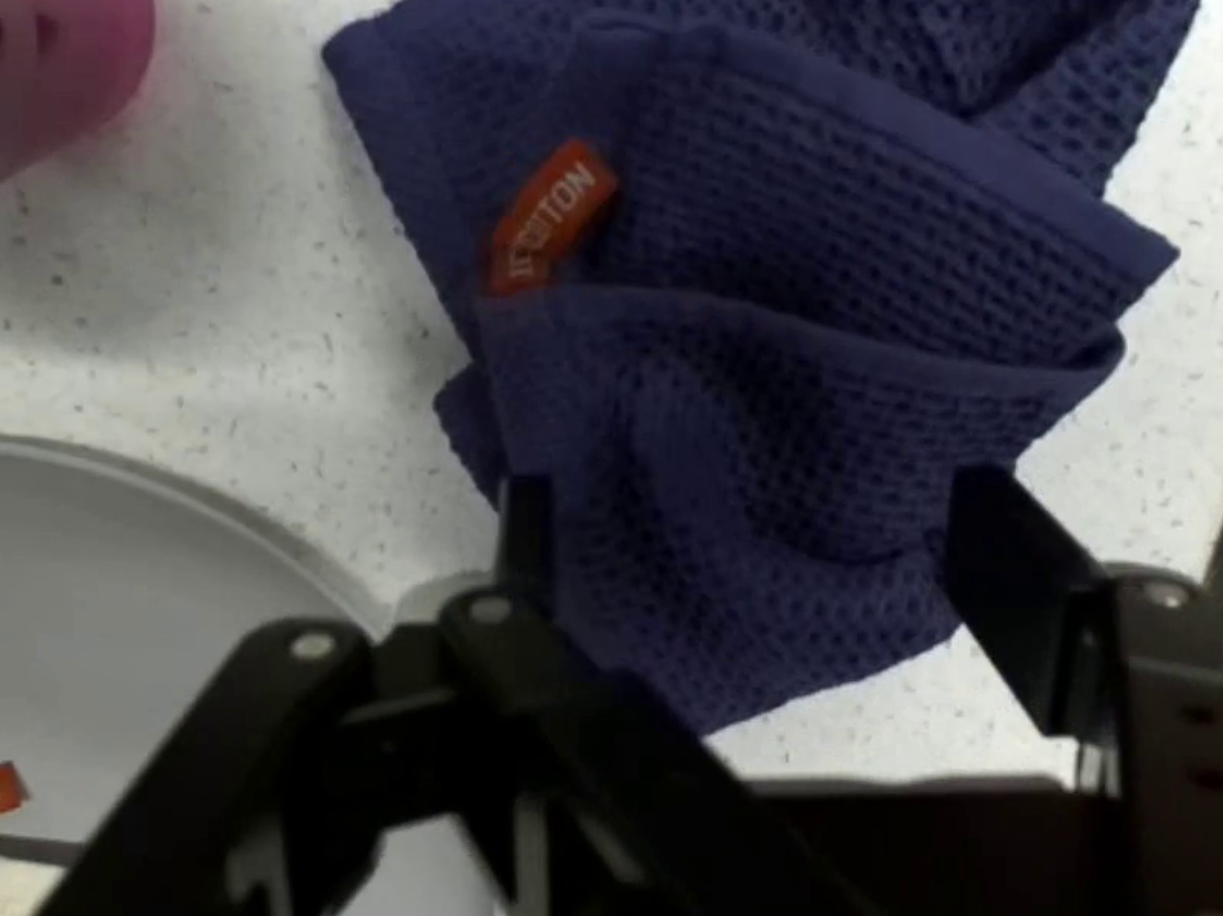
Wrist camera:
Prompt: Any idea how wide the small orange-red tag located at <548, 217> is?
[A] 0.015 m [B] 0.026 m
Response: A

Prompt: In this picture, how far from the camera is the small orange-red tag located at <548, 217>?
[A] 0.049 m [B] 0.204 m [C] 0.100 m
Response: B

